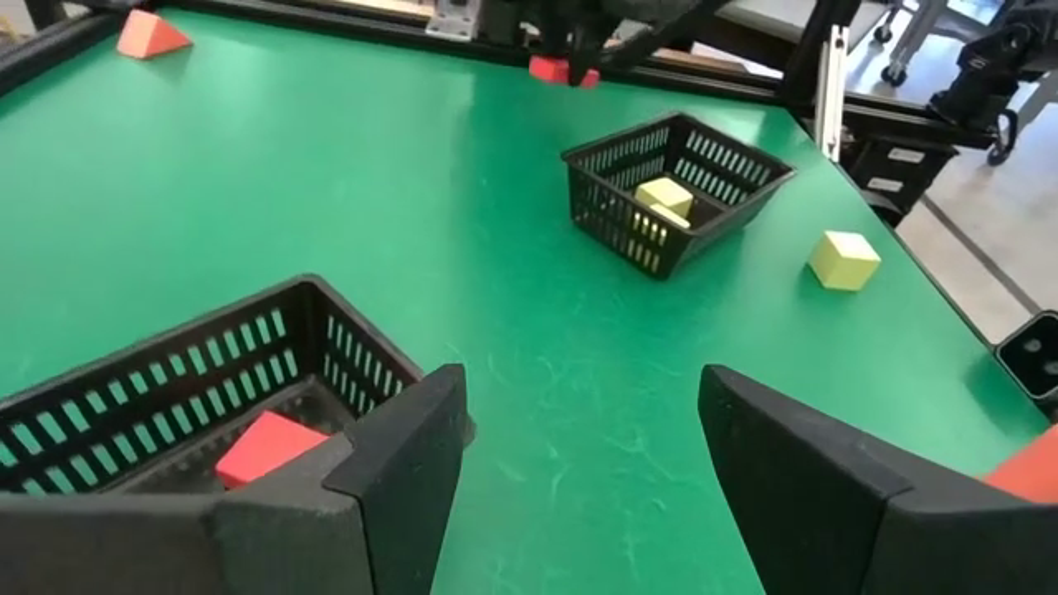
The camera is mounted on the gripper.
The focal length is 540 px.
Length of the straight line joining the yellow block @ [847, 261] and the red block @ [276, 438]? Just about 372 millimetres.
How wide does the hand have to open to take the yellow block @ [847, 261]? Around 42 millimetres, I'd say.
